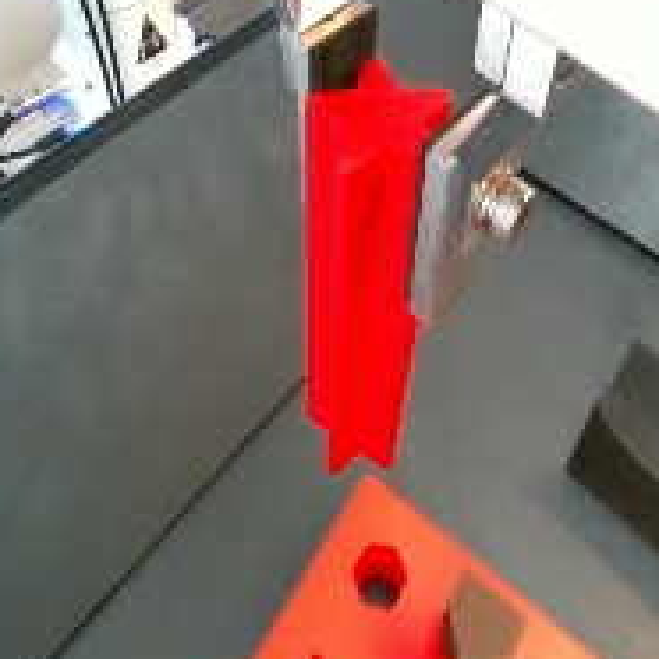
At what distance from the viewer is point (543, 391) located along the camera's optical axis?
1.603 feet

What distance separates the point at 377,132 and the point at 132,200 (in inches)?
13.46

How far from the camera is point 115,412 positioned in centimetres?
41.9

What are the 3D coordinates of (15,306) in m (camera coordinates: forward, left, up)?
(0.386, 0.215, 0.012)

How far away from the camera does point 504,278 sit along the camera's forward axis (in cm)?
55.8

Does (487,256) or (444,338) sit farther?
(487,256)

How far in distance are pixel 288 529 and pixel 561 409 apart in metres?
0.248

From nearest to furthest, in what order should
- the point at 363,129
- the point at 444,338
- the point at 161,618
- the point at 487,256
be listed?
1. the point at 363,129
2. the point at 161,618
3. the point at 444,338
4. the point at 487,256

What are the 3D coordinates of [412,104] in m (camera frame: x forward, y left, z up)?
(0.135, -0.020, 0.041)

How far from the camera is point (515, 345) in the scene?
1.692ft

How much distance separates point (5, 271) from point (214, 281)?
148 mm

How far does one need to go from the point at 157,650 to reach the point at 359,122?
36.1 cm

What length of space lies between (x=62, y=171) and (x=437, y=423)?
1.081 ft

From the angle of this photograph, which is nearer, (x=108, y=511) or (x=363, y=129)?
(x=363, y=129)

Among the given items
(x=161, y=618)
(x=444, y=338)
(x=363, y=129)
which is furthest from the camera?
(x=444, y=338)

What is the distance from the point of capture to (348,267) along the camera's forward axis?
14.1 centimetres

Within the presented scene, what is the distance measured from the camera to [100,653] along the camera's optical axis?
39.6 cm

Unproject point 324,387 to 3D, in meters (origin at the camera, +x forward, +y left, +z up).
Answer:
(0.187, 0.002, -0.015)

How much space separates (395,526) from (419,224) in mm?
284

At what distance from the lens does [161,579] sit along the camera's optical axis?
421 millimetres

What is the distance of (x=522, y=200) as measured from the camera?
11.0 cm

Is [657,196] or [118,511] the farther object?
[657,196]

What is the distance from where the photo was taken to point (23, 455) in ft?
1.266
